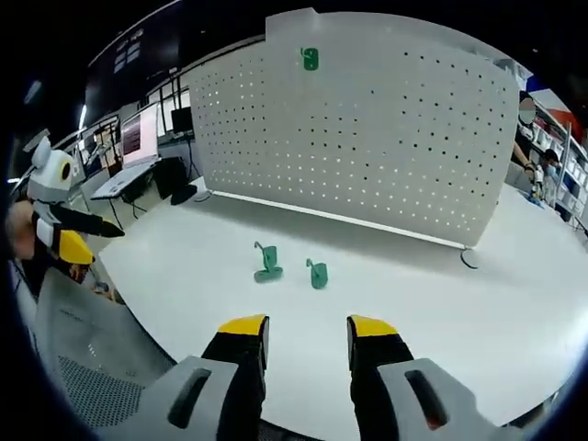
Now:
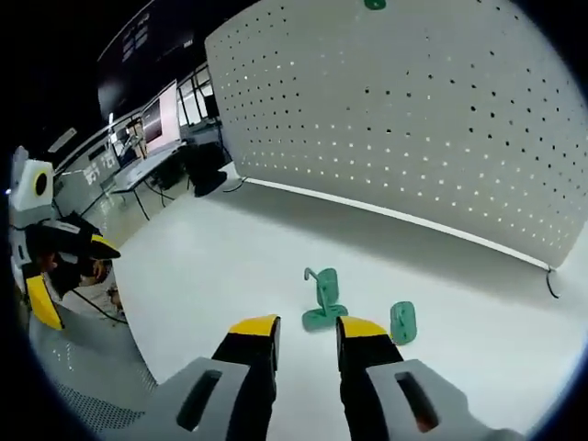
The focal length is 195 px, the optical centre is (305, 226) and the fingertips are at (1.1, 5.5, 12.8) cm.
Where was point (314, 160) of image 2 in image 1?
[273, 178]
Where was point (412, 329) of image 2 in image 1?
[324, 277]
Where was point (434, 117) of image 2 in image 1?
[373, 149]
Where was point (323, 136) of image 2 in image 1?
[279, 160]
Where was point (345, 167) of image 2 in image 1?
[301, 184]
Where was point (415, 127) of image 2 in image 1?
[358, 156]
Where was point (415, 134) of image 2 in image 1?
[358, 161]
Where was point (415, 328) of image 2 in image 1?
[326, 277]
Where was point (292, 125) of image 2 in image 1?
[256, 150]
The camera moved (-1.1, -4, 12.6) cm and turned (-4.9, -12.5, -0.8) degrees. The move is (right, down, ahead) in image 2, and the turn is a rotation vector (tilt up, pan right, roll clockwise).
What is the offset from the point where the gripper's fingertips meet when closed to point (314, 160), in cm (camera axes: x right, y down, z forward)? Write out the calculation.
Match in image 1: (273, 178)
Lens distortion: small
With the camera's turn undone = (273, 178) rotated by (4.9, 12.5, 0.8) degrees = (316, 160)
Parallax in x = 316 - 314 = 2 px, too small to triangulate
Depth by eye ≈ 29.8 cm
Right of the camera ≈ 1.4 cm
Down from the camera ≈ -10.5 cm
Offset = (right, down, depth) - fingertips = (1.4, -10.5, 29.8) - (1.1, 5.5, 12.8) = (0.3, -16.0, 17.0) cm
Between the fingers? no
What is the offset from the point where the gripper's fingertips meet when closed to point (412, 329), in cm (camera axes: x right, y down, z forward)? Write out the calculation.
Match in image 1: (324, 277)
Lens distortion: too large to triangulate
Depth by eye ≈ 14.0 cm
Right of the camera ≈ 9.8 cm
Down from the camera ≈ 9.4 cm
Offset = (right, down, depth) - fingertips = (9.8, 9.4, 14.0) - (1.1, 5.5, 12.8) = (8.7, 3.9, 1.2) cm
Between the fingers? no
